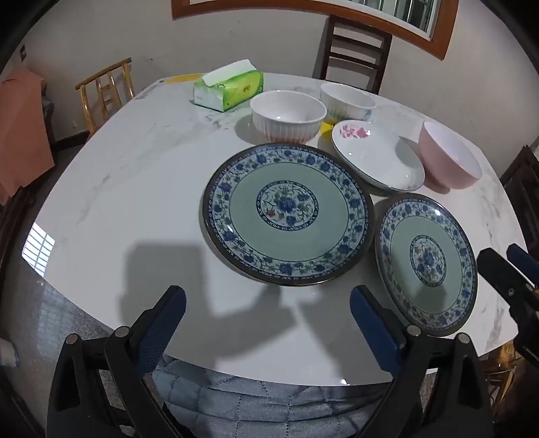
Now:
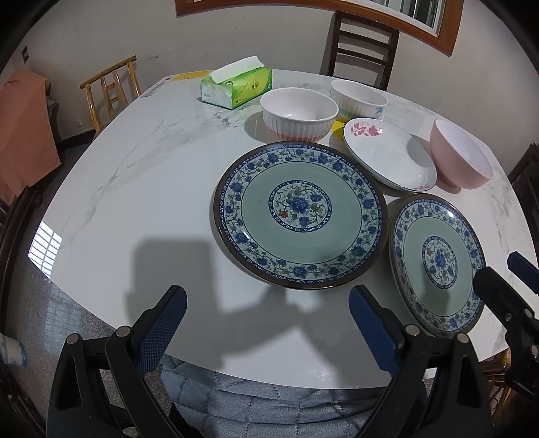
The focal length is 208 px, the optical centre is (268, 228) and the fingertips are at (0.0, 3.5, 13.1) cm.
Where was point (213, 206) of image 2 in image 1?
[202, 205]
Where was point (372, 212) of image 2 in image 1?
[358, 211]
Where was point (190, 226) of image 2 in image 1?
[181, 228]
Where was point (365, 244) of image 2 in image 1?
[351, 242]
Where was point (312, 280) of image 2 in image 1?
[298, 277]
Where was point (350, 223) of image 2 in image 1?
[337, 222]
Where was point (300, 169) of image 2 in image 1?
[288, 170]
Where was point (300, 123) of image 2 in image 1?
[289, 125]
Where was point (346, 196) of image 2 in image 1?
[333, 196]
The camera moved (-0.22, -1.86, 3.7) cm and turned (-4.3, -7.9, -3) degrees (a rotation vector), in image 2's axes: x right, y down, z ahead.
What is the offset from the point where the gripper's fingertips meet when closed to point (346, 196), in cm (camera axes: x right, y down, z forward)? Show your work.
In image 1: (333, 196)
Lens distortion: too large to triangulate
Depth by eye ≈ 24.2 cm
Right of the camera ≈ 9.7 cm
Down from the camera ≈ -4.0 cm
From the fingertips = (right, down, depth) - fingertips = (9.7, -4.0, 24.2) - (0.0, 3.5, 13.1) = (9.7, -7.5, 11.1) cm
Between the fingers? no
